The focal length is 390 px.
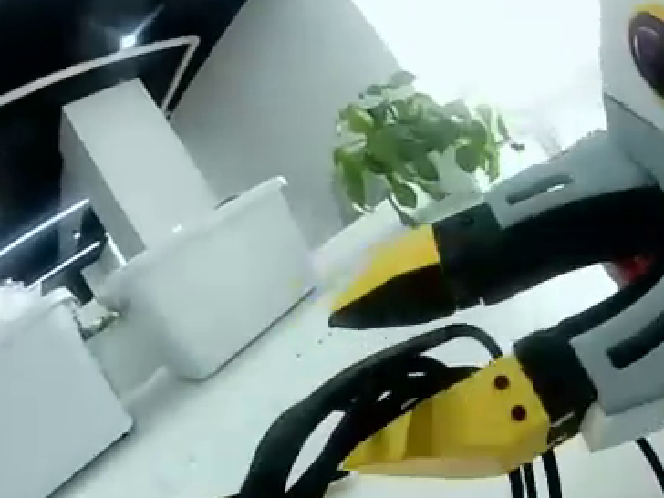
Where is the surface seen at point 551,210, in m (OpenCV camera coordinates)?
(0.068, -0.014, 0.105)

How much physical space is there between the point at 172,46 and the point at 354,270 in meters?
3.155

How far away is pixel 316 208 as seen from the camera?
333.8cm

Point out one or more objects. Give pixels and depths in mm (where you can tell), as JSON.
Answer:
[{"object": "potted plant", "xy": [415, 146], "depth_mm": 743}, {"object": "black cable", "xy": [287, 475]}]

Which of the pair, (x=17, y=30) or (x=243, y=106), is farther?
(x=243, y=106)

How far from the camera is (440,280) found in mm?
117

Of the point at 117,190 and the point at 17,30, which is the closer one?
the point at 17,30

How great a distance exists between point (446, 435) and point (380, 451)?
1.8 centimetres

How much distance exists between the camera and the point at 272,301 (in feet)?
2.290

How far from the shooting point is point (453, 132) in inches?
29.26

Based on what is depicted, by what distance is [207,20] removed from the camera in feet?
9.426

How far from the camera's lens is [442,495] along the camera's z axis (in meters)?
0.179

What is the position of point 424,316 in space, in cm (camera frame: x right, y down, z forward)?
(3.2, 2.2, 12.7)

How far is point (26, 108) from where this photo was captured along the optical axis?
221.2 centimetres

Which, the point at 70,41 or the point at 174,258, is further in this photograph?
the point at 70,41

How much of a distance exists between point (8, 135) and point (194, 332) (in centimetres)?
312.5

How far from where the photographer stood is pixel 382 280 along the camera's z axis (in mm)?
122

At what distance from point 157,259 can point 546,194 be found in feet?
1.813
